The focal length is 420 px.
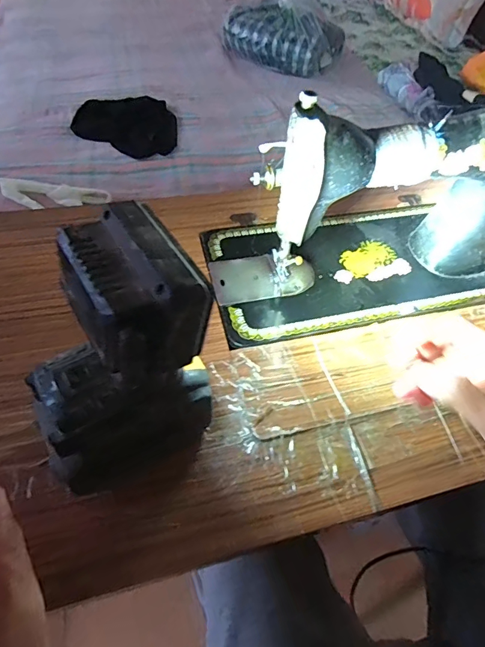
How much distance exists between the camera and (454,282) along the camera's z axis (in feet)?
1.63

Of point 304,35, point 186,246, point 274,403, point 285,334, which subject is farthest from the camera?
point 304,35

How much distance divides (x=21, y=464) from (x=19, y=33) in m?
1.40

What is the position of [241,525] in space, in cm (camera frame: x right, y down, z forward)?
(0.0, 15.2, 33.1)

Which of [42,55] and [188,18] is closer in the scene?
[42,55]

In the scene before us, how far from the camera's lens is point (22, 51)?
116.2 cm

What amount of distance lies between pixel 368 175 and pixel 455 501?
0.44 meters

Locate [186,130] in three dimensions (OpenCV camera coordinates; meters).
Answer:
(-0.119, -0.409, 0.874)

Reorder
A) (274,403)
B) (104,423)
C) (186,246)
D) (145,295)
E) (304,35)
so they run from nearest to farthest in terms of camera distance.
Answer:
(145,295) < (104,423) < (274,403) < (186,246) < (304,35)

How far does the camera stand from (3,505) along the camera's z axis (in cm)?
24.6

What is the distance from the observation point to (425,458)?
0.36 meters

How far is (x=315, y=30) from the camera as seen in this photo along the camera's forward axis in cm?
102.8

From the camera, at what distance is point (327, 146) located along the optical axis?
13.21 inches

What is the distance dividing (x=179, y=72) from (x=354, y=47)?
56.4 centimetres

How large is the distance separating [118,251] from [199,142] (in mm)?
706

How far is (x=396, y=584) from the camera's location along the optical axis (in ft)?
3.01

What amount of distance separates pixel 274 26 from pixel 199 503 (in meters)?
1.15

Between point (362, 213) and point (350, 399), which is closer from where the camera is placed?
point (350, 399)

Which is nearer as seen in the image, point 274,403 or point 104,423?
point 104,423

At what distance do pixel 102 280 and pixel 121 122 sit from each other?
781mm

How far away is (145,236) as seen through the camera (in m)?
0.23

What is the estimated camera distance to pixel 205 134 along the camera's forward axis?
87.3cm

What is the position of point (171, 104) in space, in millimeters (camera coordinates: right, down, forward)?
(-160, -498, 936)
